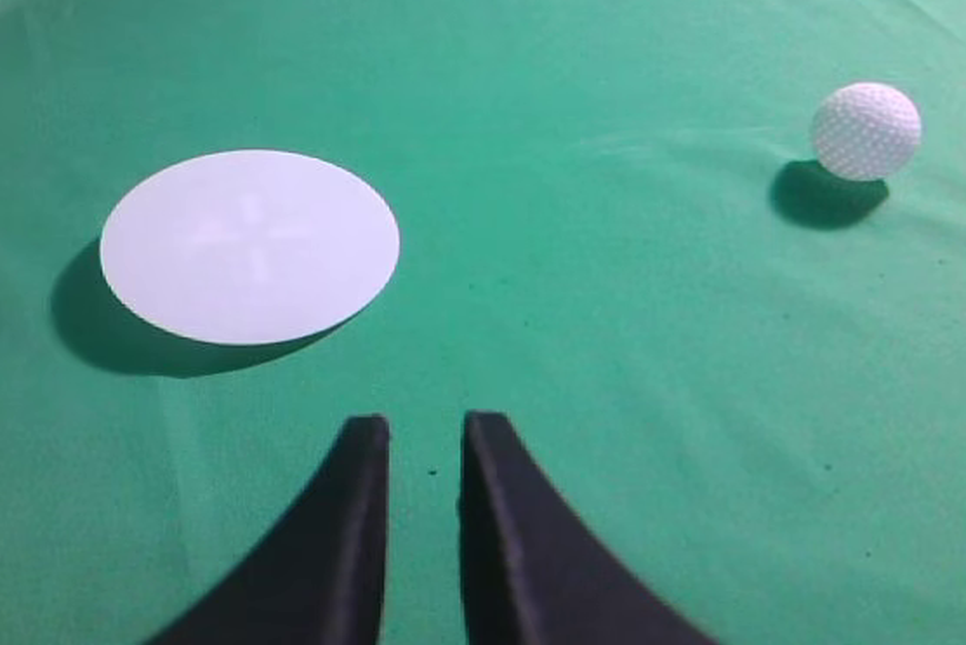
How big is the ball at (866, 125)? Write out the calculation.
Physical size: about 3.8 cm
Edge pixels: (866, 82), (866, 181)
Size in the image = 181 - 82 = 99 px
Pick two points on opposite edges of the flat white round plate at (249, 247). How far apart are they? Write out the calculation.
Physical size: about 10.9 cm
Edge pixels: (99, 247), (398, 247)
Size in the image = 398 - 99 = 299 px
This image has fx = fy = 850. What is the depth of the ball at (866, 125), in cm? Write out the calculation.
Depth = focal length * physical size / size in the image = 850 * 3.8 / 99 = 32.6 cm
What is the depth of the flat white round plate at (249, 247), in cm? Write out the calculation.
Depth = focal length * physical size / size in the image = 850 * 10.9 / 299 = 31.0 cm
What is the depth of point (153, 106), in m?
0.406
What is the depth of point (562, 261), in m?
0.313
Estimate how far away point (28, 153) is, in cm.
38.0
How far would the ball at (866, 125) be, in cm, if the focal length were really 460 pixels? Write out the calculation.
Depth = focal length * physical size / size in the image = 460 * 3.8 / 99 = 17.7 cm
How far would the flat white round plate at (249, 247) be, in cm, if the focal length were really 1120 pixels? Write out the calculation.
Depth = focal length * physical size / size in the image = 1120 * 10.9 / 299 = 40.8 cm
